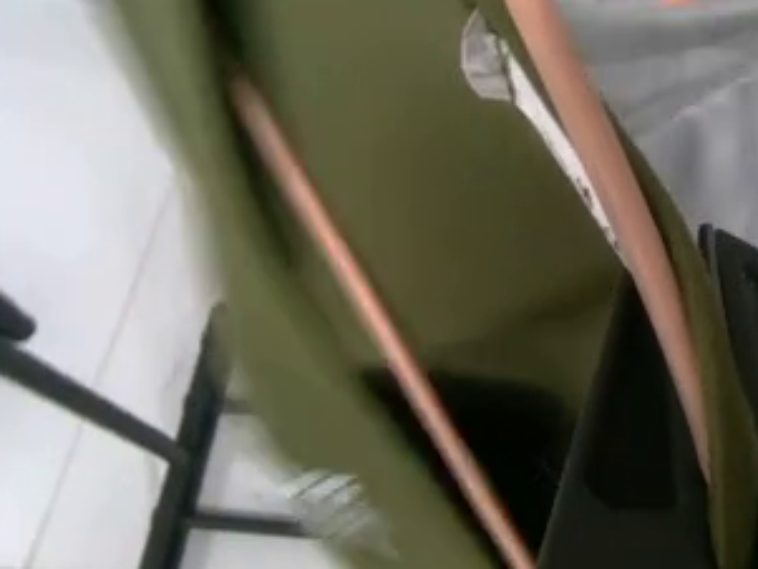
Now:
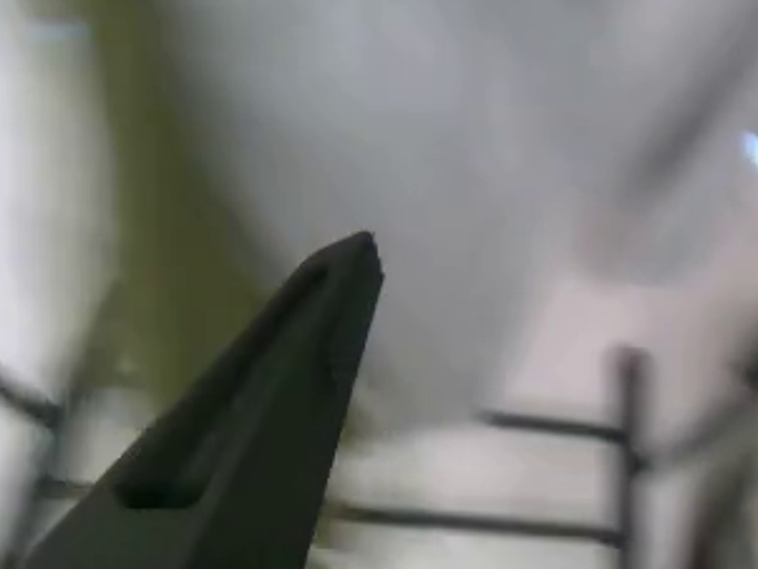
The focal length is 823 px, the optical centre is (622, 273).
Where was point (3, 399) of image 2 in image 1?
[128, 437]
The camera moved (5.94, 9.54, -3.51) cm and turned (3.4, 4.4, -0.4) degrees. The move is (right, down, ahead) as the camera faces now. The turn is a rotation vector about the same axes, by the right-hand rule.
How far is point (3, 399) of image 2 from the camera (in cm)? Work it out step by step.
In image 1: (128, 437)
Lens distortion: too large to triangulate
Estimated depth ~ 87.6 cm
